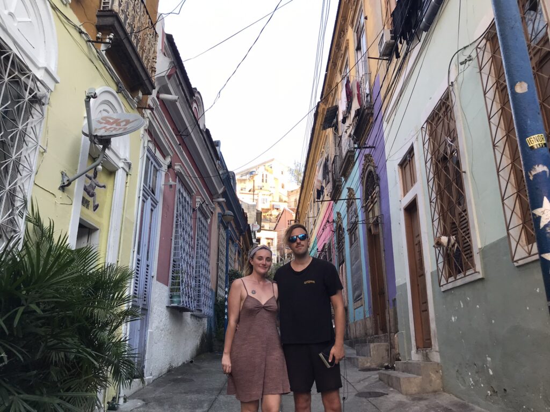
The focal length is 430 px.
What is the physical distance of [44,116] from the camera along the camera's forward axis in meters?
4.02

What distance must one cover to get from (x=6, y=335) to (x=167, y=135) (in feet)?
20.2

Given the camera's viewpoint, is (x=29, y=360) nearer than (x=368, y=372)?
Yes

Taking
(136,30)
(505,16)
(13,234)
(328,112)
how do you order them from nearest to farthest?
(505,16) → (13,234) → (136,30) → (328,112)

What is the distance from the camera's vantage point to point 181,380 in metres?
6.77

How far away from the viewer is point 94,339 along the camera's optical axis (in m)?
3.27

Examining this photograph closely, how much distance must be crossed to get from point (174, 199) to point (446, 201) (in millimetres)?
5379

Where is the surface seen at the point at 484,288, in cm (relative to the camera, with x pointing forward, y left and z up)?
(409, -201, -79)

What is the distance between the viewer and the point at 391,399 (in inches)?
192

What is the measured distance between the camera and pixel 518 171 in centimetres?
359

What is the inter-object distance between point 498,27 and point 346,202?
1085cm

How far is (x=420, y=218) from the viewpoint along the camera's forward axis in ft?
19.6

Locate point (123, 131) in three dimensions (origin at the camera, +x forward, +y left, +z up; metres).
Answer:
(4.75, 1.68, 0.83)

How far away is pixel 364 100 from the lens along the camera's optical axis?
9906 millimetres

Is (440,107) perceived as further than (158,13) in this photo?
No

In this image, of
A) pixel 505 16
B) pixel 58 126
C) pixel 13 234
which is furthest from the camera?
pixel 58 126

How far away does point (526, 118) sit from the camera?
2051 mm

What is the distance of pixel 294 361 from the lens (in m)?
2.93

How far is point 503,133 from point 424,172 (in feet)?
7.01

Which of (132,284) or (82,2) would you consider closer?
(82,2)

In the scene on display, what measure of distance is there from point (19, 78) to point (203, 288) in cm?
743

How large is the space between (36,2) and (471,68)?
170 inches

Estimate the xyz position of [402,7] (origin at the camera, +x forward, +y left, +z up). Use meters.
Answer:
(6.45, -1.93, 3.00)
